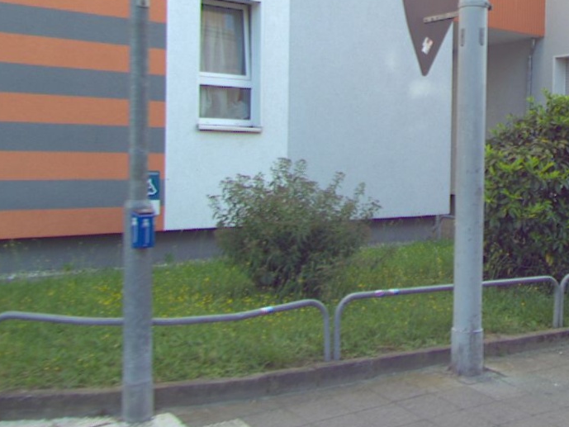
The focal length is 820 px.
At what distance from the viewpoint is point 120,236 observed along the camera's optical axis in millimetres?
9369

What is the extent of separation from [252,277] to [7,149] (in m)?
3.01

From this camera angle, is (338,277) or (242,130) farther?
(242,130)

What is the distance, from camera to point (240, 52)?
10.4m

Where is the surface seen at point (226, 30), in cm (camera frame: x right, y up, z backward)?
(-68, 217, -1014)

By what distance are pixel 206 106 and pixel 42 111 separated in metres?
2.01

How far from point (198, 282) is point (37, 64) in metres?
2.80

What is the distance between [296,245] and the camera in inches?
269

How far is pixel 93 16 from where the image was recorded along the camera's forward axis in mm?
8837

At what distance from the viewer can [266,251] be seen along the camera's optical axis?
272 inches

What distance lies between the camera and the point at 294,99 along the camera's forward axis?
10350 millimetres

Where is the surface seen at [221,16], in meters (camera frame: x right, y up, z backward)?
(-0.74, 2.32, -10.11)

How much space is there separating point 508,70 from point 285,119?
7972 mm

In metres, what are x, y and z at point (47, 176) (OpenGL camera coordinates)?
(-2.38, 0.37, -8.70)

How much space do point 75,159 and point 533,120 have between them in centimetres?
474

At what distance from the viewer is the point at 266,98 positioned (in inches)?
398

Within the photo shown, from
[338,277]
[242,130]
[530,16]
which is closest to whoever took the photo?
[338,277]

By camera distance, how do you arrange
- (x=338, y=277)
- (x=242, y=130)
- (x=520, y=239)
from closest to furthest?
(x=338, y=277) → (x=520, y=239) → (x=242, y=130)

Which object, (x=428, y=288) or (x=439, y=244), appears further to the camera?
(x=439, y=244)

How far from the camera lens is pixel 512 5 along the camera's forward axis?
14.9 metres

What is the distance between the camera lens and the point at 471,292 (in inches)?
278

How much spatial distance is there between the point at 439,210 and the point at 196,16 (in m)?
4.57

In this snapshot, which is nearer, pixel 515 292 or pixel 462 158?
pixel 462 158
